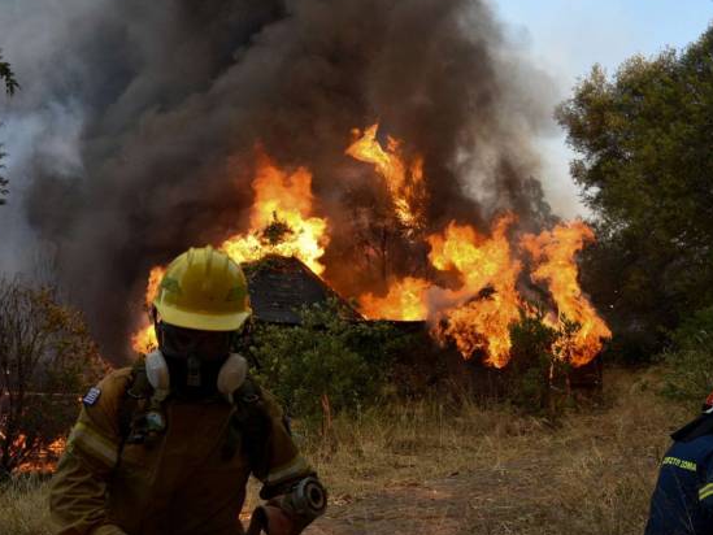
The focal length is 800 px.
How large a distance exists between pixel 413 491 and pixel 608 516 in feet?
9.04

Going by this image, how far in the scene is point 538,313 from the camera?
14.8m

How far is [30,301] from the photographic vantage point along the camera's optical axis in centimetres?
1069

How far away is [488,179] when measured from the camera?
22025 mm

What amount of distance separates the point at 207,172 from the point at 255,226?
2.80 meters

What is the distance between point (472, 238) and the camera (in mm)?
19573

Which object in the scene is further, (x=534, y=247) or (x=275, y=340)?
(x=534, y=247)

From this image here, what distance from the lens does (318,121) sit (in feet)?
75.4

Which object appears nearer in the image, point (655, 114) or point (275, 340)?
point (275, 340)

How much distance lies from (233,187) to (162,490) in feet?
63.5

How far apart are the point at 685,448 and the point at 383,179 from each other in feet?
58.2

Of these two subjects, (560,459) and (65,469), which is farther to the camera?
(560,459)

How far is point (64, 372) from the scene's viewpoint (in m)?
11.3

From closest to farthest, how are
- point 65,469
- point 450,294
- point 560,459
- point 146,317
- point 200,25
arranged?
point 65,469
point 560,459
point 450,294
point 146,317
point 200,25

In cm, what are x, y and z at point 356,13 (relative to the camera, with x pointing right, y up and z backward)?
(0, 790, -2489)

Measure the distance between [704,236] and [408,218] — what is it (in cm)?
826

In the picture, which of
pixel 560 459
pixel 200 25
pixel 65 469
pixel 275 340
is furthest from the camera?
pixel 200 25

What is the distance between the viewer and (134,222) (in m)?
22.5

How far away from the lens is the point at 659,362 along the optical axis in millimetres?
19810

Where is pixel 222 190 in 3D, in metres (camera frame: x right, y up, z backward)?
(-3.55, 2.06, -21.40)

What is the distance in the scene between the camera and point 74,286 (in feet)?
70.1

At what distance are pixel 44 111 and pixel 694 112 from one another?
24.9 meters

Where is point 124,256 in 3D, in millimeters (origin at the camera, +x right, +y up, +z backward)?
(-6367, 303, -22150)
